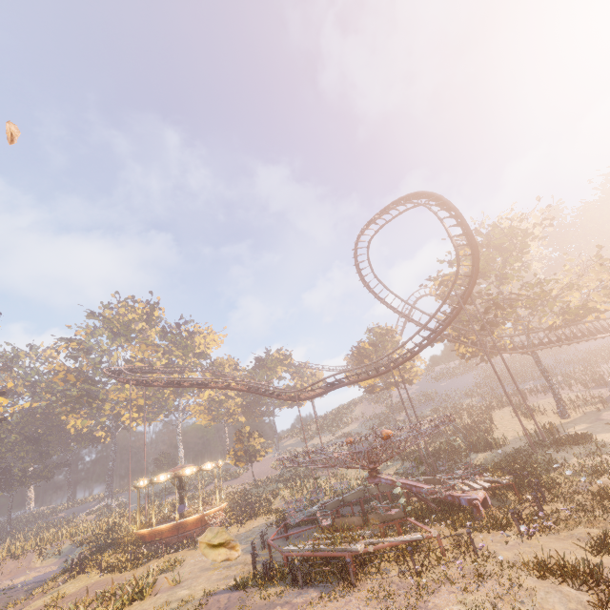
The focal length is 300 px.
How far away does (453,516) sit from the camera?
1281 cm

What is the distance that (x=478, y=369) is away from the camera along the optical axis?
6719 centimetres

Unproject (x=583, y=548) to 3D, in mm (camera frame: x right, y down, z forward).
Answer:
(7534, 6581, 8242)

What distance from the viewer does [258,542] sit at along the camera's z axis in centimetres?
1831

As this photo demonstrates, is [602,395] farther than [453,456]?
Yes

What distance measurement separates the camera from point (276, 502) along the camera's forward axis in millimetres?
29781

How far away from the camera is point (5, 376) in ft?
228

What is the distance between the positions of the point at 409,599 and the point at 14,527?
3090 inches

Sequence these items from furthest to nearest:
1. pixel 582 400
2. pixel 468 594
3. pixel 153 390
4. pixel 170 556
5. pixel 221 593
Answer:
pixel 153 390, pixel 582 400, pixel 170 556, pixel 221 593, pixel 468 594

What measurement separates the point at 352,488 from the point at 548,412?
2156 centimetres

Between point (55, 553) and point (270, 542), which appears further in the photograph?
point (55, 553)

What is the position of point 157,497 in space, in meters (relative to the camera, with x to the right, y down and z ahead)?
(-23.90, 31.17, 49.50)

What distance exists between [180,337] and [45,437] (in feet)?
90.1

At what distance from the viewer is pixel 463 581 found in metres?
8.27

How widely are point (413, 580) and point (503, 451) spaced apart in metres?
18.5

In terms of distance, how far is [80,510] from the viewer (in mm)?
58094

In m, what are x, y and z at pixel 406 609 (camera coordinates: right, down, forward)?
(2.58, 7.74, 7.75)

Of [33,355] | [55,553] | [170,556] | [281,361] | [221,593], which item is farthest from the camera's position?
[33,355]

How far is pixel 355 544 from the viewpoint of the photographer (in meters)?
10.9

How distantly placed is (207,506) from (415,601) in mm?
28335

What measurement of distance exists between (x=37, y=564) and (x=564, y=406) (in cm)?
5340

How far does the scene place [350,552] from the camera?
10516 mm

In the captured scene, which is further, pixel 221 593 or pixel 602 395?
pixel 602 395
